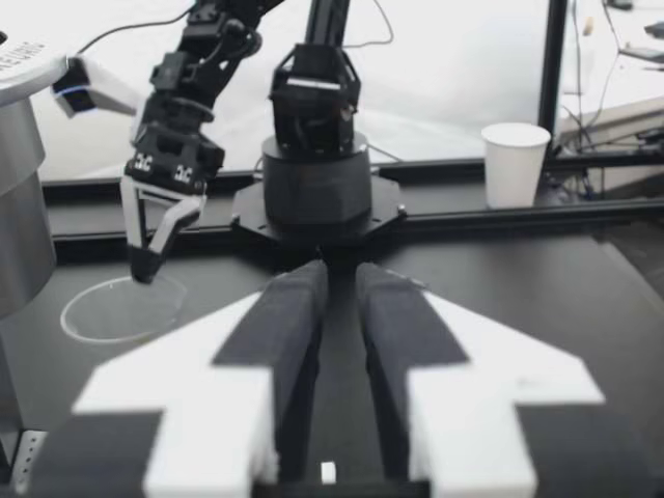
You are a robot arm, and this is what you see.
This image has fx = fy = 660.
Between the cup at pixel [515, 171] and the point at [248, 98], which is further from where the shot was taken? The point at [248, 98]
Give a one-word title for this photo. Robotics
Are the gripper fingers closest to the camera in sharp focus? No, the nearest parts of the fingers look blurry.
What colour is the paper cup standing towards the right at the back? White
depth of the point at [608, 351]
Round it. Approx. 0.53 meters
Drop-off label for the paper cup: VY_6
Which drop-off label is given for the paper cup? The drop-off label for the paper cup is VY_6.
